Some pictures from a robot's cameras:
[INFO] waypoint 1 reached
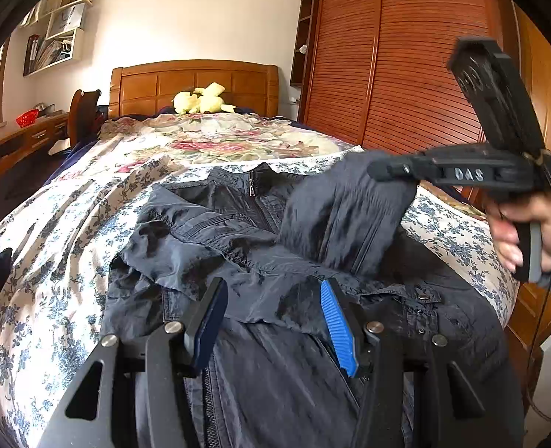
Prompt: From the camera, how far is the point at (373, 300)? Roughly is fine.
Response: Roughly 242 mm.

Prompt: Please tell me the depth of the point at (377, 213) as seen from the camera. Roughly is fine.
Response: 232 mm, roughly.

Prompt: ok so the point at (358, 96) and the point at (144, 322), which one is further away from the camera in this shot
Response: The point at (358, 96) is farther.

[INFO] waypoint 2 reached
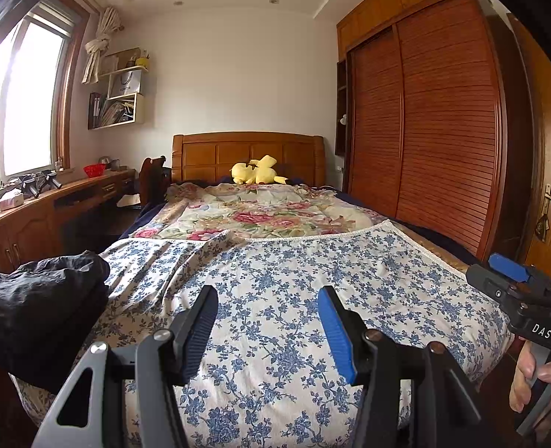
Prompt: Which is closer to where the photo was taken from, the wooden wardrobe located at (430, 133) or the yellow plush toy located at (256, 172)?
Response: Pretty sure it's the wooden wardrobe.

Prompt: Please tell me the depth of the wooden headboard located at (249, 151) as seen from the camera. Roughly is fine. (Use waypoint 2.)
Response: Close to 1990 mm.

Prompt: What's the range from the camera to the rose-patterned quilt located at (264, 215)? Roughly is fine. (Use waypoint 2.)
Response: Estimated at 1306 mm.

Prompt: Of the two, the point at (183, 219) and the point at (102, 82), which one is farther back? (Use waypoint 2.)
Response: That's the point at (102, 82).

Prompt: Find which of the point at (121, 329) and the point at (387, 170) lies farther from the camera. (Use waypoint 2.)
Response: I think the point at (387, 170).

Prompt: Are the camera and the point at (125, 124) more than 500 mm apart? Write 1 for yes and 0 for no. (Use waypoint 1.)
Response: 1

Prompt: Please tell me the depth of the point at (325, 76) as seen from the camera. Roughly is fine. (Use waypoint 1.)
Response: Its depth is about 1330 mm.

